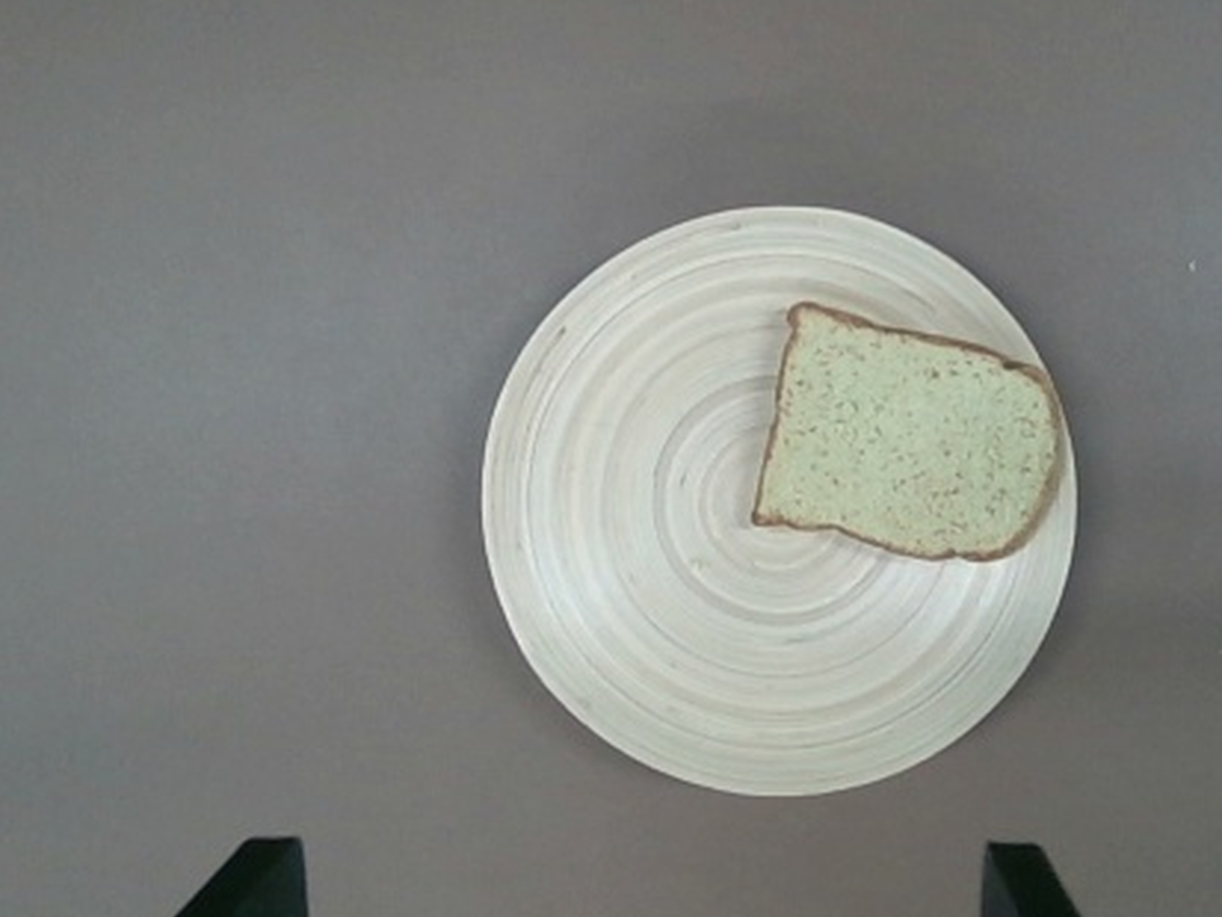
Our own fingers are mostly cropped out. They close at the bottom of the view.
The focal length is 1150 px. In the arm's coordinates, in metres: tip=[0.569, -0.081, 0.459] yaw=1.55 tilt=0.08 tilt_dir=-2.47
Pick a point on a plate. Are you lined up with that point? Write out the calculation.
Plate: at (652, 557)
Going straight down, the gripper lands at: (745, 574)
Gap right in the picture ≈ -0.048 m
Gap up in the picture ≈ 0.010 m
Picture right, in the arm's axes = (cos(yaw), sin(yaw)) = (cos(1.55), sin(1.55)) = (0.021, 1.000)
Picture up, in the arm's axes = (-sin(yaw), cos(yaw)) = (-1.000, 0.021)
Move = gap right · picture right + gap up · picture up = -0.048 · (0.021, 1.000) + 0.010 · (-1.000, 0.021) = (-0.011, -0.048) m
New position = tip + move = (0.569, -0.081) + (-0.011, -0.048) = (0.558, -0.129) m
Length of the move = √((-0.011)² + (-0.048)²) = 0.049 m
Lined up (within 0.02 m)? 0.049 ≥ 0.02, so no
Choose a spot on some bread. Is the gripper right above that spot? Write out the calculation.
Bread: at (912, 436)
Going straight down, the gripper lands at: (745, 574)
Gap right in the picture ≈ 0.086 m
Gap up in the picture ≈ 0.071 m
Picture right, in the arm's axes = (cos(yaw), sin(yaw)) = (cos(1.55), sin(1.55)) = (0.021, 1.000)
Picture up, in the arm's axes = (-sin(yaw), cos(yaw)) = (-1.000, 0.021)
Move = gap right · picture right + gap up · picture up = 0.086 · (0.021, 1.000) + 0.071 · (-1.000, 0.021) = (-0.069, 0.087) m
New position = tip + move = (0.569, -0.081) + (-0.069, 0.087) = (0.500, 0.006) m
Length of the move = √((-0.069)² + 0.087²) = 0.111 m
Lined up (within 0.02 m)? 0.111 ≥ 0.02, so no
